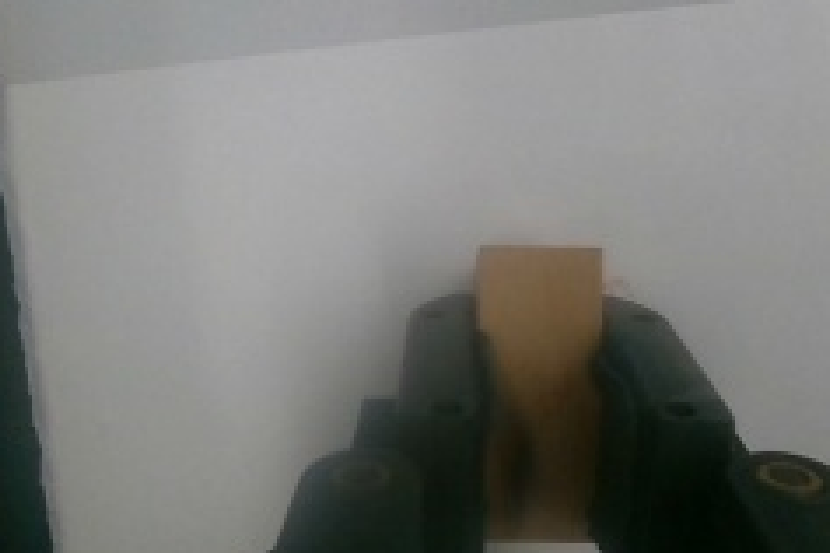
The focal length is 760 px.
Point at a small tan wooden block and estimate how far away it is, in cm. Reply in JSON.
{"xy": [537, 285], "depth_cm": 9.1}
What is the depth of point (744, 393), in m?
0.117
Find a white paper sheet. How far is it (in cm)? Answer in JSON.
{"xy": [253, 197], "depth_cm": 11.2}
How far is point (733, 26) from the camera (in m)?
0.117
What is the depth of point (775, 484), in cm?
7.1
